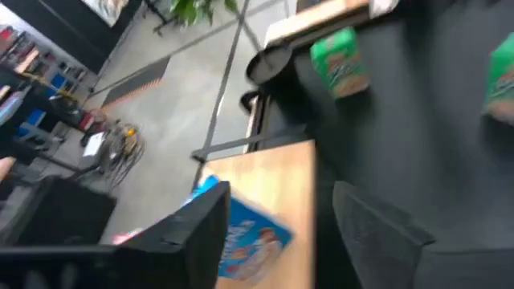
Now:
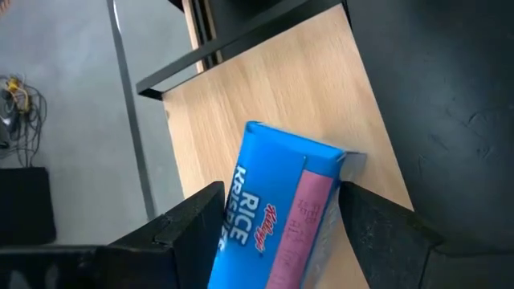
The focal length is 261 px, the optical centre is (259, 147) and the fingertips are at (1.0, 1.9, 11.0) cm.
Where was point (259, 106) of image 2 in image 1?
[253, 187]
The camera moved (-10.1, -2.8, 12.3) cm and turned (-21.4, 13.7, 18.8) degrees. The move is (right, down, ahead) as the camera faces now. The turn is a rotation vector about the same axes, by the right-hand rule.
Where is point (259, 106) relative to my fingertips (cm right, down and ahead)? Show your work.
Match in image 1: (253, 187)
Lens distortion: small
Corrected for the turn = (253, 187) rotated by (21.4, -13.7, -18.8) degrees = (186, 100)
Disparity in x = 186 − 259 = -73 px
Pixels from centre = 186 − 259 = -73 px
Depth = (focal length × move right − pixels from centre × move ahead) / disparity = (261 × (-10.1) − (-73) × 12.3) / (-73) = (-2636.1 − (-897.9)) / (-73) = -1738.2 / (-73) = 23.8 cm
Right of the camera = (x − centre x) × depth / focal length = (259 − 259) × 23.8 / 261 = 0.0 cm
Down from the camera = (y − centre y) × depth / focal length = (106 − 147) × 23.8 / 261 = -3.7 cm
Offset = (right, down, depth) − fingertips = (0.0, -3.7, 23.8) − (1.0, 1.9, 11.0) = (-1.0, -5.6, 12.8) cm
Between the fingers? no
